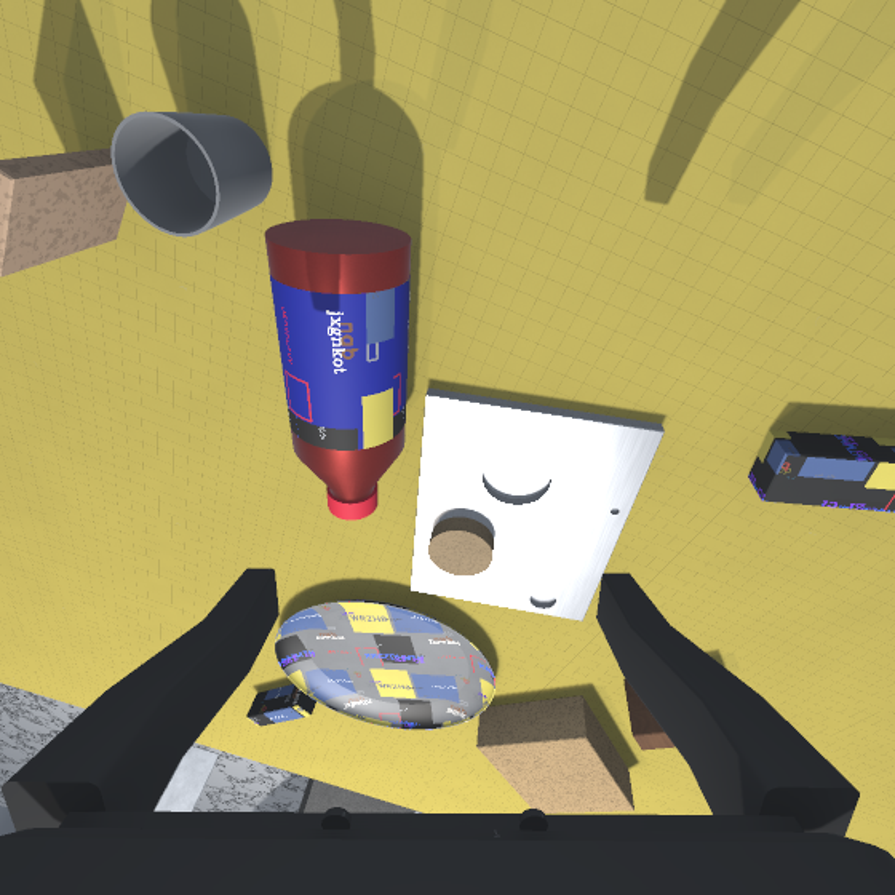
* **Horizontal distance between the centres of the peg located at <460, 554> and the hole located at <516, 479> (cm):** 6.6cm
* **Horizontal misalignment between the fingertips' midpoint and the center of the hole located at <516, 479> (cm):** 5.7cm
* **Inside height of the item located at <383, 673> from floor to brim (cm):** 1.3cm
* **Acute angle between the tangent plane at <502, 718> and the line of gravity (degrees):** 0°
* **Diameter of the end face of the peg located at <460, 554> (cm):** 4.3cm
